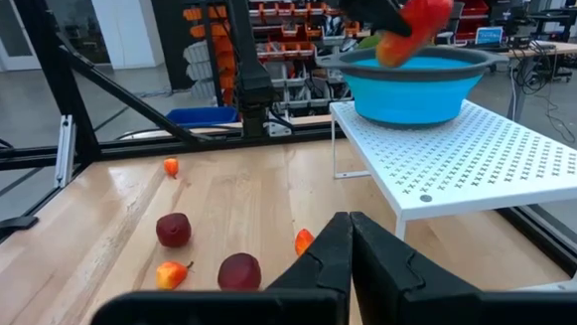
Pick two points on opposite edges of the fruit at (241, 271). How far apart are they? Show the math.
Real size: about 4.4 cm
Endpoints: (218, 271), (260, 271)
Apparent size = 260 - 218 = 42 px
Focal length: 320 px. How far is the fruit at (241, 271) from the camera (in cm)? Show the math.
Depth = focal length * real size / apparent size = 320 * 4.4 / 42 = 33.5 cm
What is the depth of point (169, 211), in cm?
52.0
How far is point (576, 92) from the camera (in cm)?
402.3
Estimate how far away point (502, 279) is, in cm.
36.2
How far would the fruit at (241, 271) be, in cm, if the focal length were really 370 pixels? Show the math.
Depth = focal length * real size / apparent size = 370 * 4.4 / 42 = 38.8 cm
